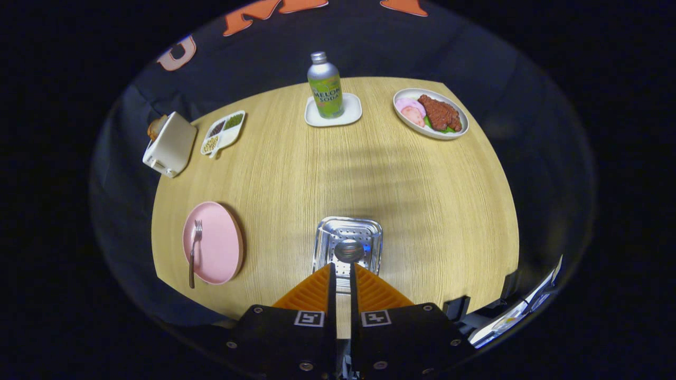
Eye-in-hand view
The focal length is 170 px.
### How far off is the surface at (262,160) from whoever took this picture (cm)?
35.8 cm

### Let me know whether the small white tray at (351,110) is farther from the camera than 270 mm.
Yes

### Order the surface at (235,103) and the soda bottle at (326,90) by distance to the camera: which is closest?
The soda bottle at (326,90)

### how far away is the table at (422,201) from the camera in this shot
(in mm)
283 mm

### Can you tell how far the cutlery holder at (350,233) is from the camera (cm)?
26.6 cm

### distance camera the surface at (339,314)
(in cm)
23.5 cm

